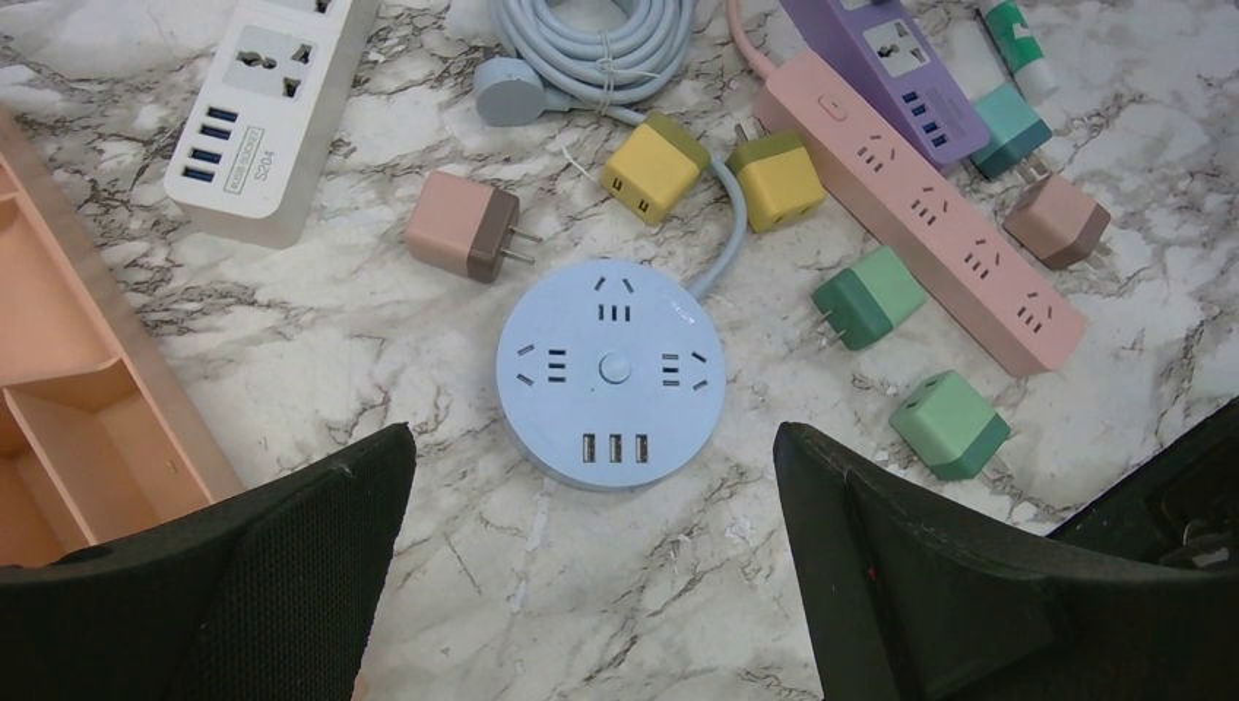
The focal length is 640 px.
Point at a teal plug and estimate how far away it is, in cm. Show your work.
Location: (948, 422)
Edge pixels: (921, 456), (981, 396)
Size in pixels = sqrt((981 - 921)^2 + (456 - 396)^2) = 85 px
Real size: about 4.4 cm
Depth = focal length * real size / size in pixels = 640 * 4.4 / 85 = 33.1 cm
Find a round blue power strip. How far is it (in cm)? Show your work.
Location: (608, 361)
Edge pixels: (497, 374), (725, 374)
Size in pixels = 725 - 497 = 228 px
Real size: about 10.6 cm
Depth = focal length * real size / size in pixels = 640 * 10.6 / 228 = 29.8 cm
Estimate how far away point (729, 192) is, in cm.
34.5
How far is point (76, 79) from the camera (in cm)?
30.3
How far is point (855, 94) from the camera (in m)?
0.363
